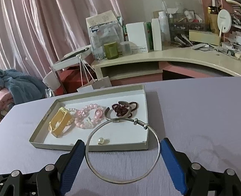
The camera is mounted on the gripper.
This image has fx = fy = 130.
What is the depth value of point x=141, y=186?
Around 16 centimetres.

Please compute the straight-line distance between point x=148, y=51 and point x=64, y=185.
It comes to 79 centimetres.

the depth at point x=45, y=30?
Around 88 centimetres.

